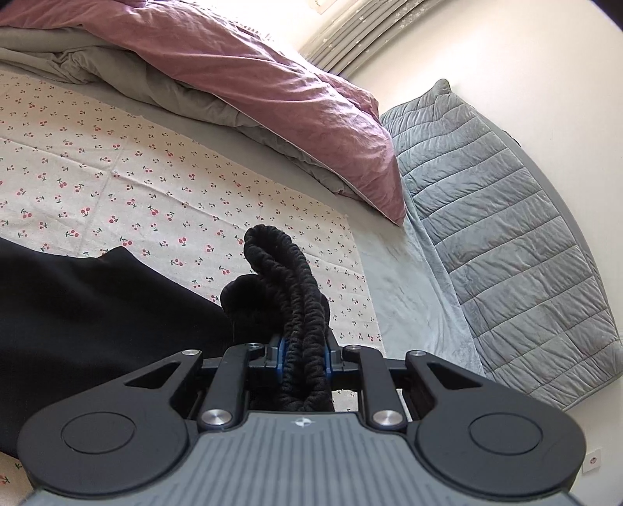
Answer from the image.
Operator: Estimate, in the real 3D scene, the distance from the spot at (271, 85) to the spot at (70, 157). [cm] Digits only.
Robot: 46.1
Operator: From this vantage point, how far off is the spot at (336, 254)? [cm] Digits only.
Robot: 65.5
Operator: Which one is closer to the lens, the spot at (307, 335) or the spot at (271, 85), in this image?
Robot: spot at (307, 335)
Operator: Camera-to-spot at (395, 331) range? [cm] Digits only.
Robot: 66.9
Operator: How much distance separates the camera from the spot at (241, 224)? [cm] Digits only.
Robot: 50.0
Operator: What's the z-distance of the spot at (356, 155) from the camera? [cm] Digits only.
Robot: 77.6
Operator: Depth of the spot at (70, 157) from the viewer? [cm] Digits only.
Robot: 30.5
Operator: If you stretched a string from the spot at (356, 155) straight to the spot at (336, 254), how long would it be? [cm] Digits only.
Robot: 32.5
